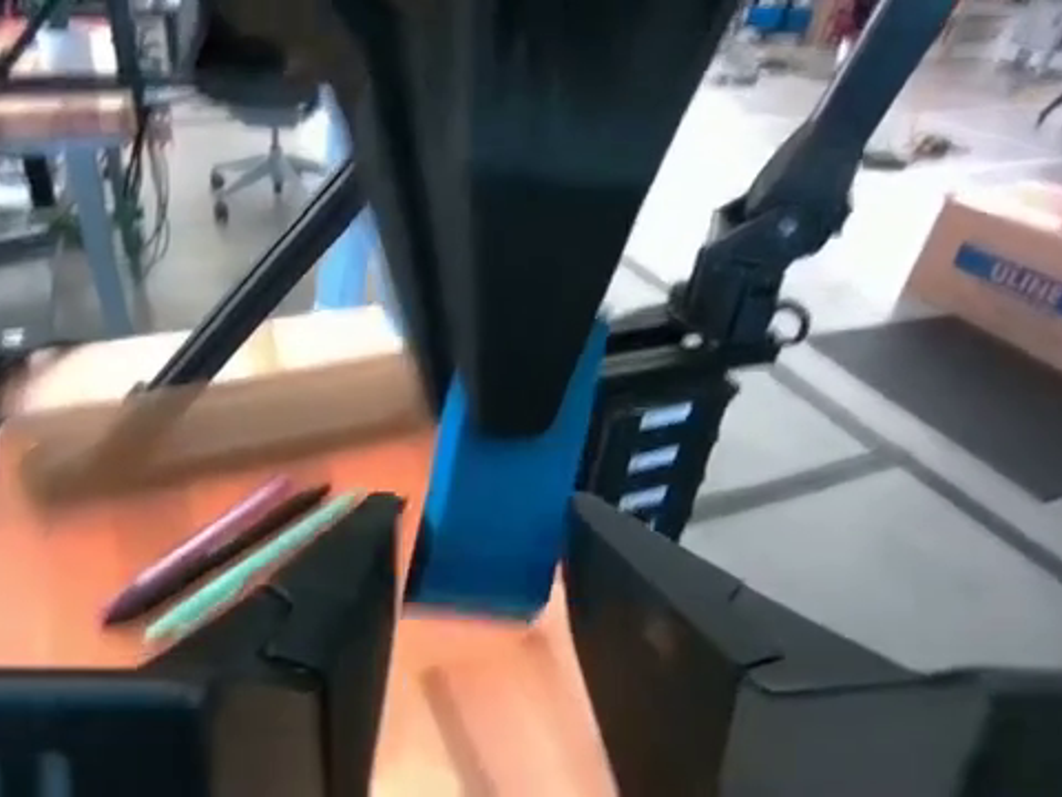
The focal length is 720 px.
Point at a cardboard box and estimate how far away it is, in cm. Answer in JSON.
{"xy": [1018, 253], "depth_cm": 239.1}
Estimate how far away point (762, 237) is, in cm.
52.1
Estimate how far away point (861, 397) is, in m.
2.124
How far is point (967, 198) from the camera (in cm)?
255.7
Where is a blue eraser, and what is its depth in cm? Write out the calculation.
Location: (485, 499)
Edge pixels: (436, 449), (574, 478)
Size in pixels = √((574 - 436)² + (478 - 449)²) = 141 px
Physical size ≈ 1.9 cm
Distance = focal length × physical size / size in pixels = 720 × 1.9 / 141 = 9.7 cm
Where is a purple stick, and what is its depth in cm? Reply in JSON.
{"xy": [204, 543], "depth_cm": 39.3}
